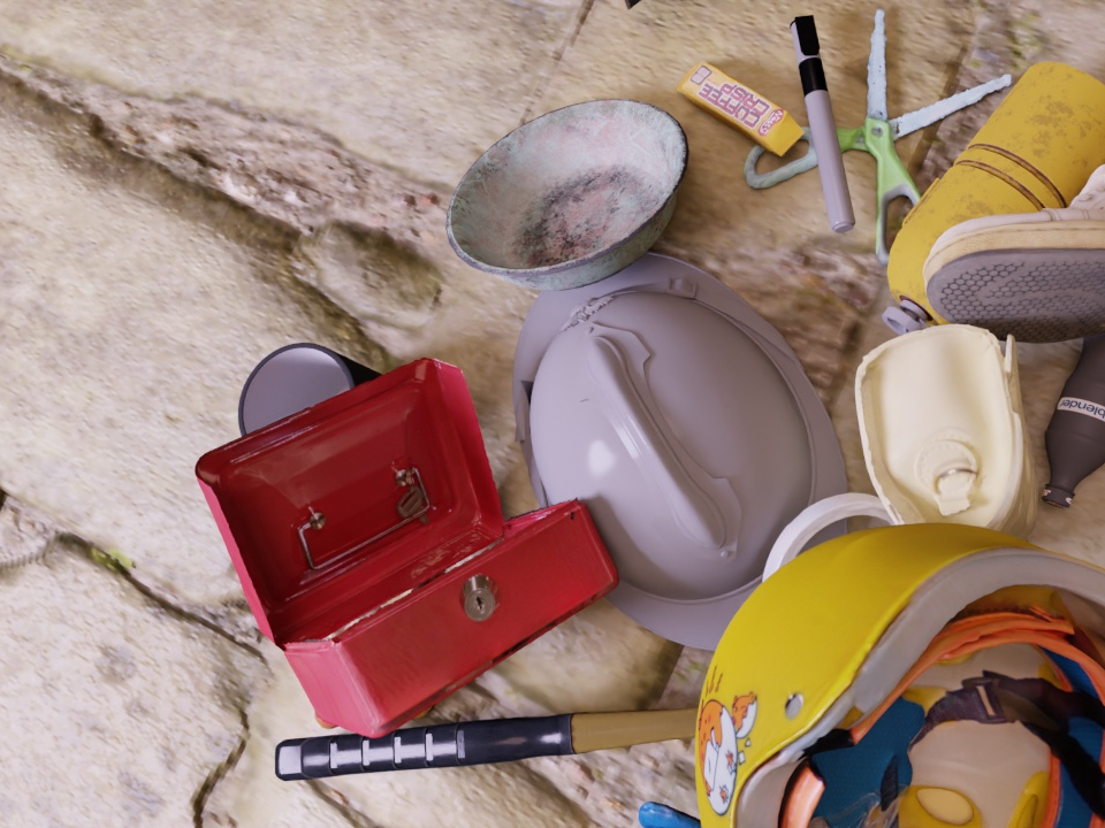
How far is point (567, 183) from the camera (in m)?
0.64
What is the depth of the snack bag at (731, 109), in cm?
67.0
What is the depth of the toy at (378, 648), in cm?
66.0
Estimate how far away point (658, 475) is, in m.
0.54
